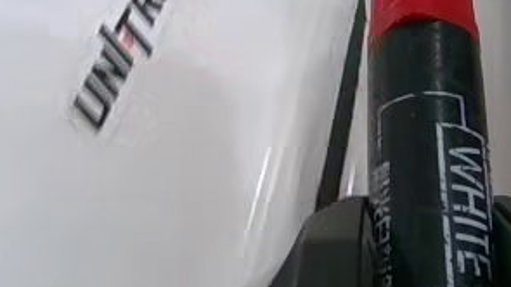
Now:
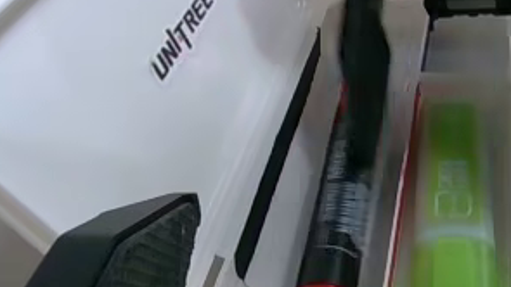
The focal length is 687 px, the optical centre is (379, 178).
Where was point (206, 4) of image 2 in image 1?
out of view
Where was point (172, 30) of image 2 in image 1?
[112, 27]
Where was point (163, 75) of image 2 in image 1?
[100, 120]
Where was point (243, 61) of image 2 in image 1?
[247, 53]
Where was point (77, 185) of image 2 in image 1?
out of view
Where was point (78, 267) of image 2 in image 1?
on the gripper
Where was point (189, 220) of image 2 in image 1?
on the gripper
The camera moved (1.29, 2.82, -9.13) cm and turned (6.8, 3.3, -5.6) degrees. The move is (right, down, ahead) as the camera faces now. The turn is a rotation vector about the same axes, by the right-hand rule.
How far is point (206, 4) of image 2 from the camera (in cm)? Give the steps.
Same point in image 1: out of view, so can't triangulate
Depth ~ 22.4 cm
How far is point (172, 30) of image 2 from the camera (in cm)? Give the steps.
Same point in image 1: (112, 27)
Lens distortion: small
Corrected for the turn = (112, 27) rotated by (-6.8, -3.3, 5.6) degrees = (84, 81)
Parallax in x = 84 - 172 = -88 px
Pixels from centre = 84 - 379 = -295 px
Depth = (focal length * move right - pixels from centre * move ahead) / parallax = (687 * 1.29 - (-295) * (-9.13)) / (-88) = (886.23 - 2693.35) / (-88) = -1807.12 / (-88) = 20.5 cm
